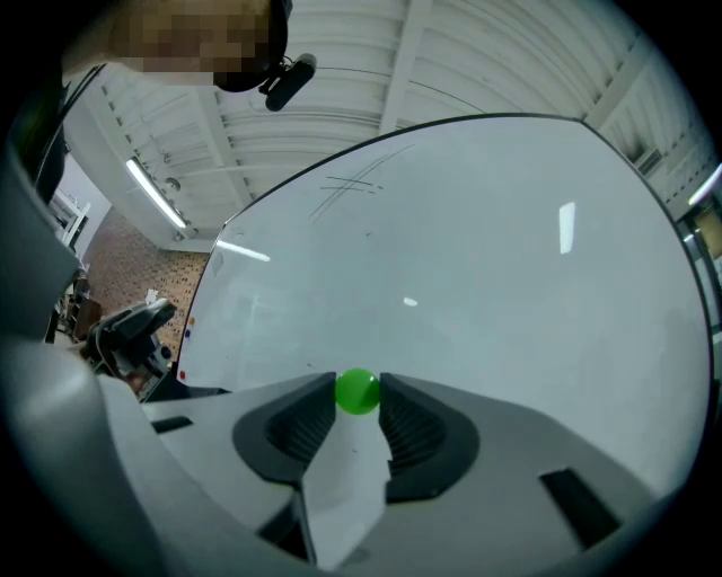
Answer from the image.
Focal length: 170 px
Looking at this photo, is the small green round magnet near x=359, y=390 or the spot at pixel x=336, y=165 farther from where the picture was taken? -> The spot at pixel x=336, y=165
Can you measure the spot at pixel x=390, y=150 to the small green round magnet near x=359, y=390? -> 37.4cm
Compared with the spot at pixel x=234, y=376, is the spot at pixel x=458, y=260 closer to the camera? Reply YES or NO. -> YES
